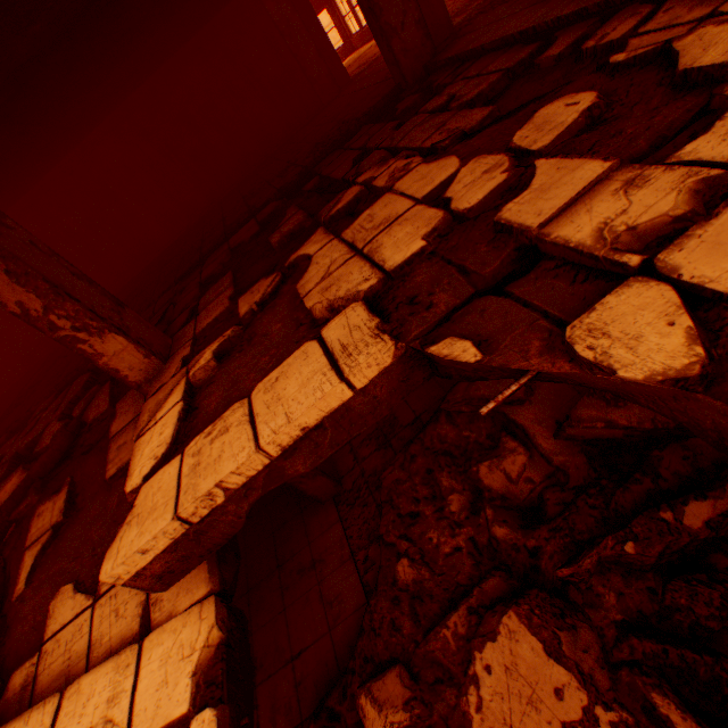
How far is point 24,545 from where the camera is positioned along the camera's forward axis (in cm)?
378

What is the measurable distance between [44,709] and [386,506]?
3.09 m

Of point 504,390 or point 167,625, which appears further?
point 167,625

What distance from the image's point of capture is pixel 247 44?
8.38 metres

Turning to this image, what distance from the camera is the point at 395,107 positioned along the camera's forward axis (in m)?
5.23

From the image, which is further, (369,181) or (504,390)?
(369,181)

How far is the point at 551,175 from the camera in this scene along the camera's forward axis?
6.27 ft

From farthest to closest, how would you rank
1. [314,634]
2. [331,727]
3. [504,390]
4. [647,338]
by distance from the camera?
1. [314,634]
2. [331,727]
3. [504,390]
4. [647,338]

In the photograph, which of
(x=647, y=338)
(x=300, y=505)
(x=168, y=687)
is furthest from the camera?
(x=300, y=505)

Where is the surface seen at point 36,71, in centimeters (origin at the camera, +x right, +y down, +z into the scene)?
(-386, -346, 430)

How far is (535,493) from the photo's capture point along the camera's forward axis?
11.0 feet

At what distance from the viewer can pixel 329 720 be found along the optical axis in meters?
3.25

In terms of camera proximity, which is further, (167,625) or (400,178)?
(400,178)

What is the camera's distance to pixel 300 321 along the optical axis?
106 inches

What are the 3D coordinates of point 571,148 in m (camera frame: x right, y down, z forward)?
(1.18, -1.22, 2.06)

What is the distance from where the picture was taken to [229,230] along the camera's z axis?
6105mm

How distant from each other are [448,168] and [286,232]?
210cm

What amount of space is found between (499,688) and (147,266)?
36.6ft

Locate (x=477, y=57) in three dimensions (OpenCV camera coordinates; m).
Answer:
(1.36, -3.68, 4.37)

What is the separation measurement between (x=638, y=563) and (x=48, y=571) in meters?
4.83

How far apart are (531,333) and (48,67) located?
638cm

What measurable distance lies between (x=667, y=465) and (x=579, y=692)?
166 cm

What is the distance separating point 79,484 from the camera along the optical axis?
392 cm
